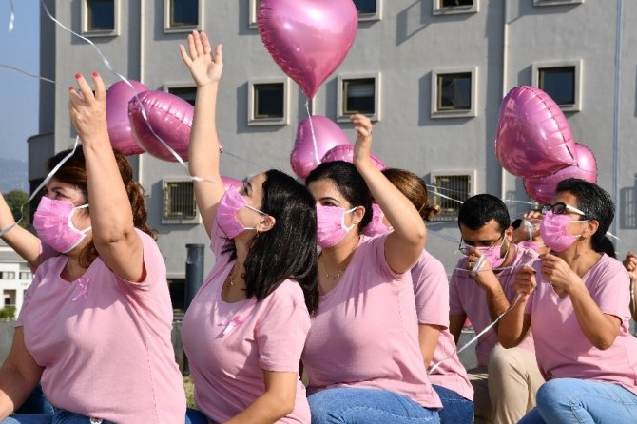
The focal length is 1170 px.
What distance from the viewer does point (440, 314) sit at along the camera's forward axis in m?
4.58

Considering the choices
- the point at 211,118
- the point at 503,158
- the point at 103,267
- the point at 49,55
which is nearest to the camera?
the point at 103,267

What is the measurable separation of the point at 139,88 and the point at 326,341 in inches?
180

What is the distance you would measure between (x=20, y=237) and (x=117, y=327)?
4.81ft

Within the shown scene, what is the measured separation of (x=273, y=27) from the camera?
7.06 meters

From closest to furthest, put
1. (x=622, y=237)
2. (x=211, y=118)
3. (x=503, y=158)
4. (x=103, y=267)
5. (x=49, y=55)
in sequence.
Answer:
(x=103, y=267) < (x=211, y=118) < (x=503, y=158) < (x=622, y=237) < (x=49, y=55)

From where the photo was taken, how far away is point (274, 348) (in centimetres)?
355

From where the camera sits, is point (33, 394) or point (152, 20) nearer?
point (33, 394)

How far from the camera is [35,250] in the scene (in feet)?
15.7

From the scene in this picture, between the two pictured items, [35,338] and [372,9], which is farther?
[372,9]

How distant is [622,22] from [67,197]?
21925mm

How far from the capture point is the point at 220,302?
12.4 feet

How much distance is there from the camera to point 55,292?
3.65 m

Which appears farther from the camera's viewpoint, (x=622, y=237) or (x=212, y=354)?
(x=622, y=237)

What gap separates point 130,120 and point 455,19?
62.1 ft

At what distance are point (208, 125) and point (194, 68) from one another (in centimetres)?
24

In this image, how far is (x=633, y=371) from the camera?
4.56 metres

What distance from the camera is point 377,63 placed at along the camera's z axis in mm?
26270

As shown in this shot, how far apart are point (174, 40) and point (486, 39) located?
7607mm

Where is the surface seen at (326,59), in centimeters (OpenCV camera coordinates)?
(5, -95, 727)

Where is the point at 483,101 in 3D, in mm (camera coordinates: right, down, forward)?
(3568, -2396, 25316)

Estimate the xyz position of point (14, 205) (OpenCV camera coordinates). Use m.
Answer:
(-18.63, -0.38, 71.93)

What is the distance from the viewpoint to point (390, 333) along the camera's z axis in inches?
160
